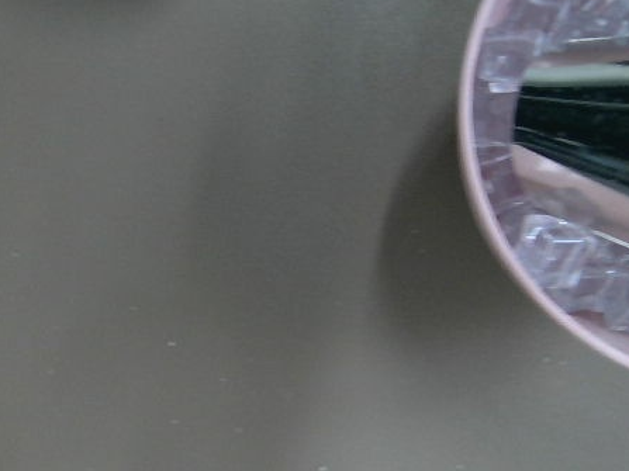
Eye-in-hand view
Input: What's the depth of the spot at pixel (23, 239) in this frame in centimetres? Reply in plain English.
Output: I'd estimate 34 cm.
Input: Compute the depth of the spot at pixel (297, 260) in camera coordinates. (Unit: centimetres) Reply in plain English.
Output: 33 cm or so.
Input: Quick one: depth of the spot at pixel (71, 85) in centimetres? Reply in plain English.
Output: 35 cm, roughly.
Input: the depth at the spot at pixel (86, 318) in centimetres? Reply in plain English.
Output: 34 cm or so.
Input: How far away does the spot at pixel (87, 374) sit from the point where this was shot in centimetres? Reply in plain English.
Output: Roughly 33 cm from the viewpoint.
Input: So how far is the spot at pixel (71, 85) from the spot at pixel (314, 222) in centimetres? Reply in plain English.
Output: Best guess: 15 cm.
